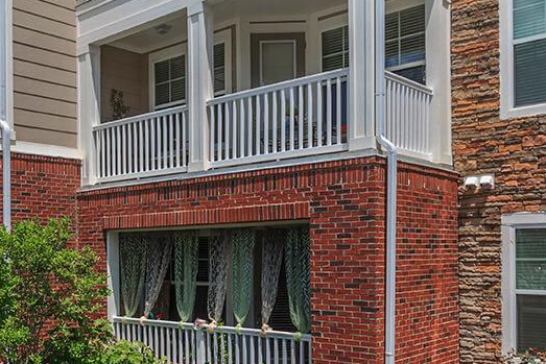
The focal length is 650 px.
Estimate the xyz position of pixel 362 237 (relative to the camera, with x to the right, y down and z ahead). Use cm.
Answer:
(99, 64, 749)

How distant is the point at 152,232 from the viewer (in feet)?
33.0

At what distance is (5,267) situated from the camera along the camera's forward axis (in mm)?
7621

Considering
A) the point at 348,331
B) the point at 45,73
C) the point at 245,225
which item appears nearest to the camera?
the point at 348,331

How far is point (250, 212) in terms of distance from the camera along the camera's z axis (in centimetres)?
839

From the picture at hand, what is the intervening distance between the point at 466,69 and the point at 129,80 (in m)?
6.02

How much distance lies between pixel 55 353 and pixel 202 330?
6.49 ft

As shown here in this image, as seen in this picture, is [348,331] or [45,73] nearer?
[348,331]

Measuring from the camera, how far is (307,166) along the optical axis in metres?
7.99

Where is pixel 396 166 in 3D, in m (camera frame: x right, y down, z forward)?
(1.37, -0.16, 7.64)

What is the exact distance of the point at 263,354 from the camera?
830 centimetres

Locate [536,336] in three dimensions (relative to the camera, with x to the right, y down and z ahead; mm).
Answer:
(3212, 1930, 8363)

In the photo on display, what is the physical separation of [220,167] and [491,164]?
3.51 m

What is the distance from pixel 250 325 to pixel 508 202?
3806 millimetres

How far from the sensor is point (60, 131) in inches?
411

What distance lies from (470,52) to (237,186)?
3.54m

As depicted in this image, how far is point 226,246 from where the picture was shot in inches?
359

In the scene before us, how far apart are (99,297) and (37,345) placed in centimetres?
101

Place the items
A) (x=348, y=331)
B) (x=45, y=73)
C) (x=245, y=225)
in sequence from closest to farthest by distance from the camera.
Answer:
1. (x=348, y=331)
2. (x=245, y=225)
3. (x=45, y=73)

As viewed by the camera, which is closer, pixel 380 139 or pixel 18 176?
pixel 380 139

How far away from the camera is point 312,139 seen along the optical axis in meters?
8.38

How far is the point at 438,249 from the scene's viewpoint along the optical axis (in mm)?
8516

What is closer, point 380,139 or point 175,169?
point 380,139
